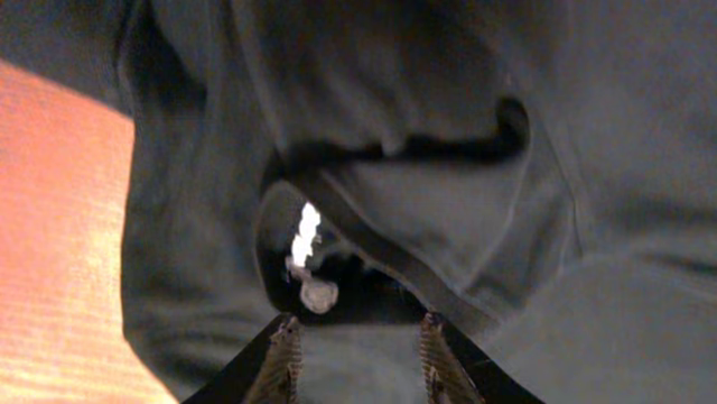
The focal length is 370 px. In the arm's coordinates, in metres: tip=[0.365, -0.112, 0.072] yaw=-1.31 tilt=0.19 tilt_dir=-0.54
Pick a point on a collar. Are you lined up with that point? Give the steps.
Collar: at (381, 242)
Where the gripper would land: (337, 229)
Gap right in the picture ≈ 0.020 m
Gap up in the picture ≈ -0.011 m
Picture right, in the arm's axes = (cos(yaw), sin(yaw)) = (cos(-1.31), sin(-1.31)) = (0.258, -0.966)
Picture up, in the arm's axes = (-sin(yaw), cos(yaw)) = (0.966, 0.258)
Move = gap right * picture right + gap up * picture up = 0.020 * (0.258, -0.966) + (-0.011) * (0.966, 0.258) = (-0.005, -0.022) m
Goal = tip + move = (0.365, -0.112) + (-0.005, -0.022) = (0.360, -0.134) m
Distance to move = sqrt((-0.005)^2 + (-0.022)^2) = 0.023 m
Lined up (within 0.02 m)? 0.023 >= 0.02, so no
